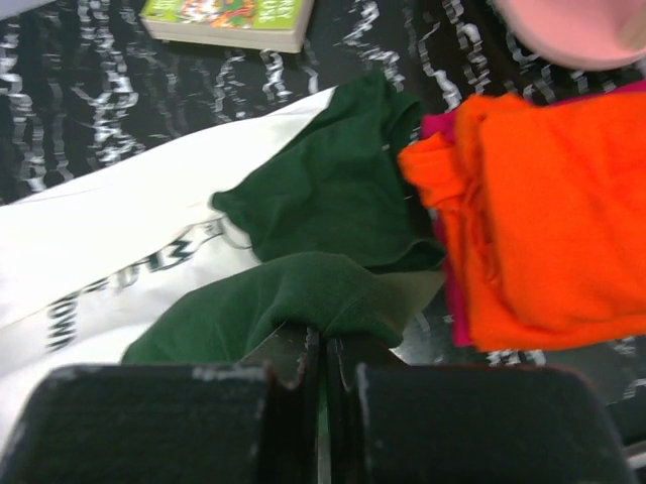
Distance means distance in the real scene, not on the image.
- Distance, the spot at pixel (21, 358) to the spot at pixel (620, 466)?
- 53.3 centimetres
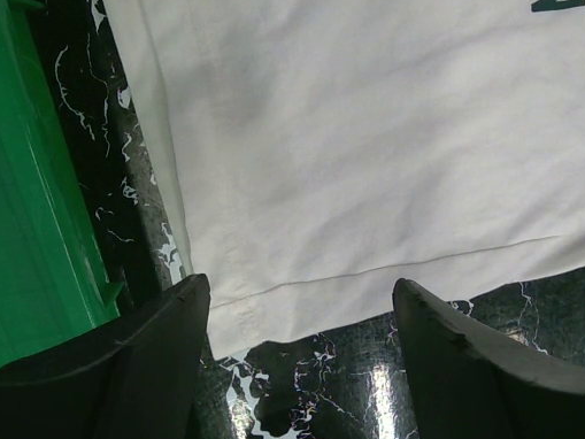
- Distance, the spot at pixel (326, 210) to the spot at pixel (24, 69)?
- 14.1 centimetres
